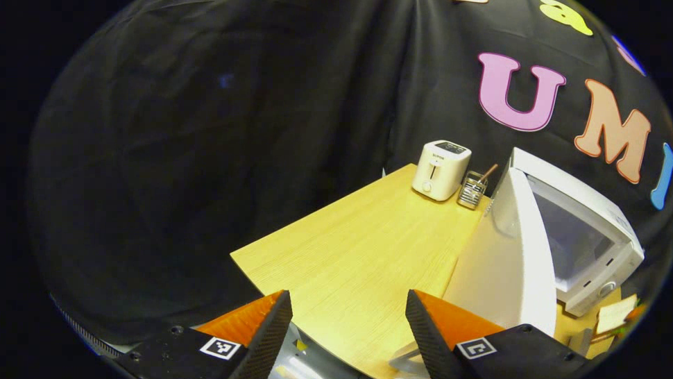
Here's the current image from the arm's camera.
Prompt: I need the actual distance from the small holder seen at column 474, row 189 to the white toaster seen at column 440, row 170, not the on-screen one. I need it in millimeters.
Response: About 153 mm

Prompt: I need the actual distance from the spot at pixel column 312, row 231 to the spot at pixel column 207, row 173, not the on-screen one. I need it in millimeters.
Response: About 299 mm

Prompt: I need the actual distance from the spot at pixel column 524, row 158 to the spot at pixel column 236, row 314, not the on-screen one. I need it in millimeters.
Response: About 563 mm

